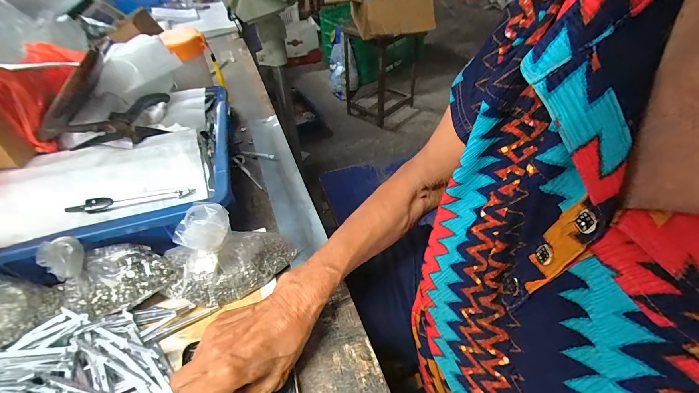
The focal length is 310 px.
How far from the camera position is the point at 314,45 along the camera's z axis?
2404 mm

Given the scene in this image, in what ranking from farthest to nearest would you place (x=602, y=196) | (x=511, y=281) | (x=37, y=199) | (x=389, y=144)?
(x=389, y=144) → (x=37, y=199) → (x=511, y=281) → (x=602, y=196)

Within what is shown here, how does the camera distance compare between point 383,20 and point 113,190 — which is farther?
point 383,20

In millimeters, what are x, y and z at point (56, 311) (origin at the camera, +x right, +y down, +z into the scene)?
(-301, 118, 318)

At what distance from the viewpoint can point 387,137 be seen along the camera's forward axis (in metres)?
1.674

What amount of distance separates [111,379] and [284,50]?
67.8cm

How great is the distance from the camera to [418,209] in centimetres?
35.6

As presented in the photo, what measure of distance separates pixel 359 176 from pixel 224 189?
0.947 meters

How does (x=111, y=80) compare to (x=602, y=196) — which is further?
(x=111, y=80)

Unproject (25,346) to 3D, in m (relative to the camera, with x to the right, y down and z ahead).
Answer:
(-0.299, 0.138, 0.287)

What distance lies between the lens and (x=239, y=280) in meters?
0.323

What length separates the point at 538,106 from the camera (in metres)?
0.202

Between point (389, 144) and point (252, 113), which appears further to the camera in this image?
point (389, 144)

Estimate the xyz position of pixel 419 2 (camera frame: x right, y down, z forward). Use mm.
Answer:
(273, -756, 1215)

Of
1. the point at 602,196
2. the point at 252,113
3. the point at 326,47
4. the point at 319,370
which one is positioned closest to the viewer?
the point at 602,196

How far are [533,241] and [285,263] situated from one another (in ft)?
0.803

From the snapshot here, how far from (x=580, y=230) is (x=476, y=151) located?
9.5 centimetres

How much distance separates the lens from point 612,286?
156 mm

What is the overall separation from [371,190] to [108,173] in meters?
0.989

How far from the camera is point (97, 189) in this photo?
323mm

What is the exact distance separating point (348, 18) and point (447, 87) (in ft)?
3.065

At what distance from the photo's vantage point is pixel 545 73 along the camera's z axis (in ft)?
0.506

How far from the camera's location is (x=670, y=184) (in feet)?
0.451
